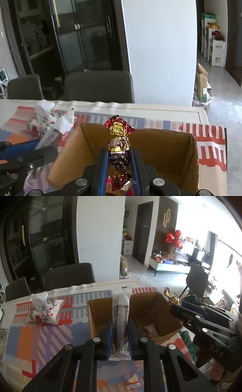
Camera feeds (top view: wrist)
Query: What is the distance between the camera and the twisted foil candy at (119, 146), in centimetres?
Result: ~11.1 centimetres
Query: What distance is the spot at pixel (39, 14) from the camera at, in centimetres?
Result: ~231.5 centimetres
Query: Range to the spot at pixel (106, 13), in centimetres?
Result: ~124.1 centimetres
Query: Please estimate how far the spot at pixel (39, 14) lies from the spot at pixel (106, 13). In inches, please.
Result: ~77.2 inches
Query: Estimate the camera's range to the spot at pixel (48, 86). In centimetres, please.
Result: ~236.1 centimetres
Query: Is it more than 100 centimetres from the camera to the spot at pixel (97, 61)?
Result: yep
